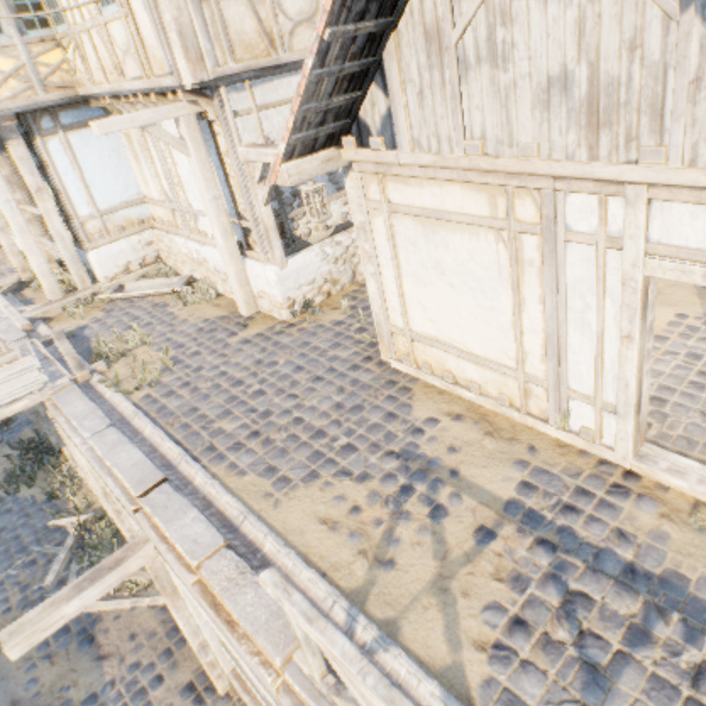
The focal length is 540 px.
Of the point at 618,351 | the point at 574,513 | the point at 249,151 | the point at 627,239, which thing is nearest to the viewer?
the point at 627,239

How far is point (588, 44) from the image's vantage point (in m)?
3.60

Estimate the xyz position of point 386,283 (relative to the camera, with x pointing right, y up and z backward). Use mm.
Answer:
(475, 936, -7056)

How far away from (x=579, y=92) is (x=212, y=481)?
5468 mm

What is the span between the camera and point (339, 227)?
1020cm

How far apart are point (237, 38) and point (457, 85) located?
15.4ft

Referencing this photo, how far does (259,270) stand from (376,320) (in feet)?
9.57

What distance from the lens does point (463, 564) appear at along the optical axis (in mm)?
4957

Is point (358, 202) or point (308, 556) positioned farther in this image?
point (358, 202)

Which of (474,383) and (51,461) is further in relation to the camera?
(51,461)

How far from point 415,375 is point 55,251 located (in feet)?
33.2

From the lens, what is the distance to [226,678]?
793 cm

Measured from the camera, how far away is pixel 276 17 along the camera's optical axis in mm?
8022

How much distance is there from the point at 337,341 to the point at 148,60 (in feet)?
16.5

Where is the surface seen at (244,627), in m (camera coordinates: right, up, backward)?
(-0.87, -2.27, -4.83)

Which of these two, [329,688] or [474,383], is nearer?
[329,688]

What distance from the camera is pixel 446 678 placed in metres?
4.21

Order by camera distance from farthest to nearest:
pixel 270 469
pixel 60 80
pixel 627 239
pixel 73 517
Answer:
pixel 73 517 > pixel 60 80 > pixel 270 469 > pixel 627 239

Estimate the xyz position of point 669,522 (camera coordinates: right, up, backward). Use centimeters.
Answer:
(290, -153, -479)

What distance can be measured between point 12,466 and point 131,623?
641 cm

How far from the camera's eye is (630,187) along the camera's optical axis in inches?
154

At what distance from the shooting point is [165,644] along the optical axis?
29.0 feet

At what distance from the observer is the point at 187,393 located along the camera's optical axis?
27.6 ft
